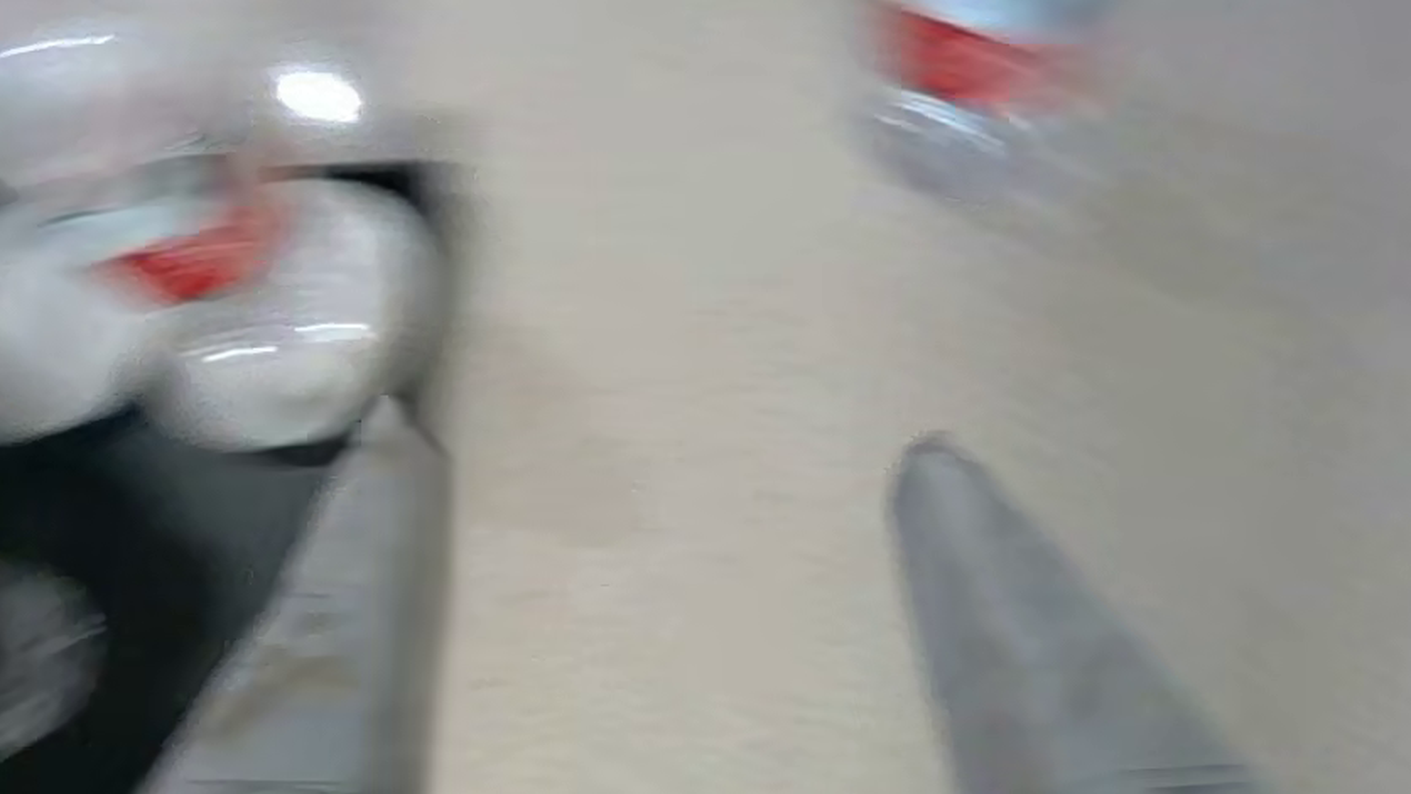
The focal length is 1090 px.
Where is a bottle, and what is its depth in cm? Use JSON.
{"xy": [986, 0], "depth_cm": 36.5}
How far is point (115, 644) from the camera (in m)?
0.387
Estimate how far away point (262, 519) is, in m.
0.387
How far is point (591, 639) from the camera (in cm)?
35.3
